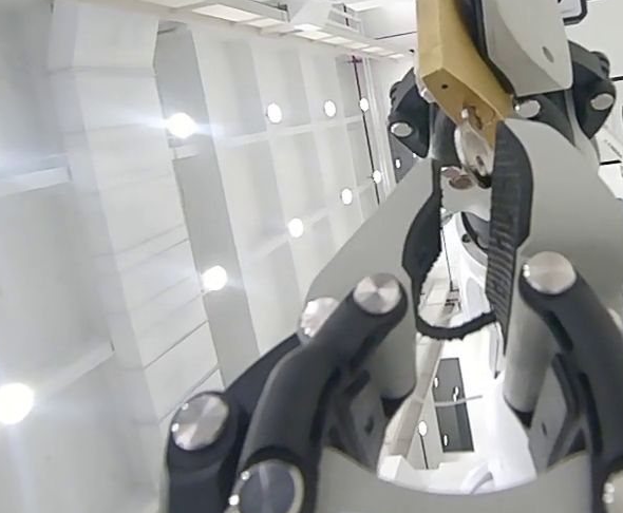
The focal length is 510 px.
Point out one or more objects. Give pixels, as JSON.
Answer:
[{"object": "padlock", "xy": [453, 52]}, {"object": "small silver key", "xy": [475, 147]}]

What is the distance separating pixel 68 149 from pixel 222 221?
1.842 m

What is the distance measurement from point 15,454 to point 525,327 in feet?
15.336

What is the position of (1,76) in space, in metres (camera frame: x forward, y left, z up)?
(3.937, 2.235, 1.302)

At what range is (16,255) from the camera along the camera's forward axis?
4098mm

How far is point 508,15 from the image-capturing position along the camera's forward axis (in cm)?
15.0

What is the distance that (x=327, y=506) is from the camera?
0.084 m

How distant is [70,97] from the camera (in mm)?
4073

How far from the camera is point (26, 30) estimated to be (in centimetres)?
403.2

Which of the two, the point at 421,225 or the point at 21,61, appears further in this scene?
the point at 21,61

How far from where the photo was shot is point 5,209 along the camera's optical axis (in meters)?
3.990

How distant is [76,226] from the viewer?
14.453 feet

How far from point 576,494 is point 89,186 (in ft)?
14.760

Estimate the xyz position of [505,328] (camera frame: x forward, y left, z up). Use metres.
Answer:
(0.116, -0.046, -0.017)

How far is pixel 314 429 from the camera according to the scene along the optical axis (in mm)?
92

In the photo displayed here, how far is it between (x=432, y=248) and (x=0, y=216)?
4419 millimetres
